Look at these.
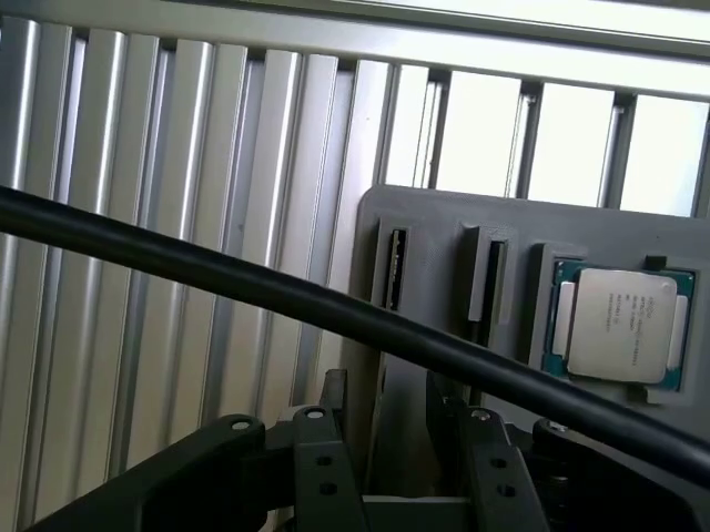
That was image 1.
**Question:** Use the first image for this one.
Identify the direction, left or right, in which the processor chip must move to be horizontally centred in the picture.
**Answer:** left

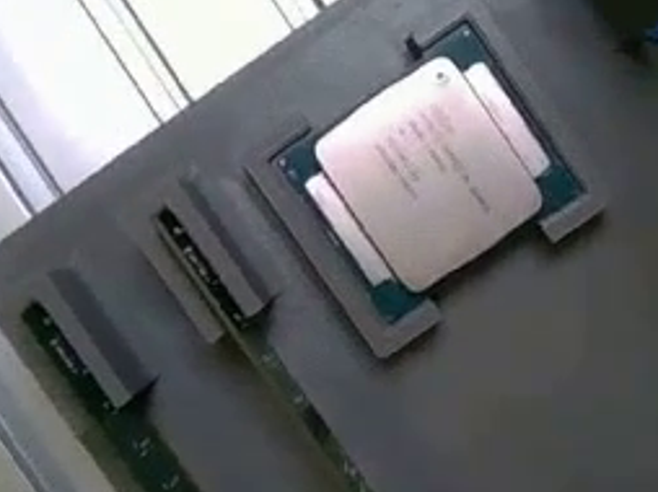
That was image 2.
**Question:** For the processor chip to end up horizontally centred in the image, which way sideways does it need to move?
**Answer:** left

